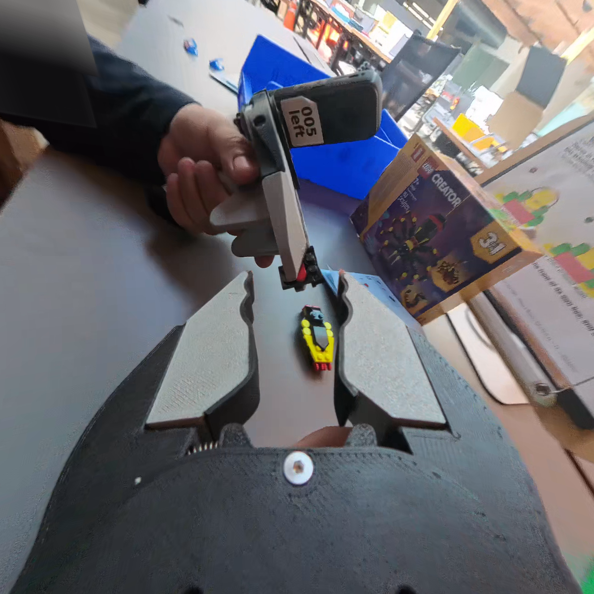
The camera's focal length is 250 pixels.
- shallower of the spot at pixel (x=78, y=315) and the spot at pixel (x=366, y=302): The spot at pixel (x=366, y=302).
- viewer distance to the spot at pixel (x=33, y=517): 113 mm.
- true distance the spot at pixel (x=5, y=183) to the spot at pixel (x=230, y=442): 1244 mm.
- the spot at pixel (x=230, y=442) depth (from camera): 57 mm.
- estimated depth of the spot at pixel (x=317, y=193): 410 mm.
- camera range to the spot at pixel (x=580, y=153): 284 mm.
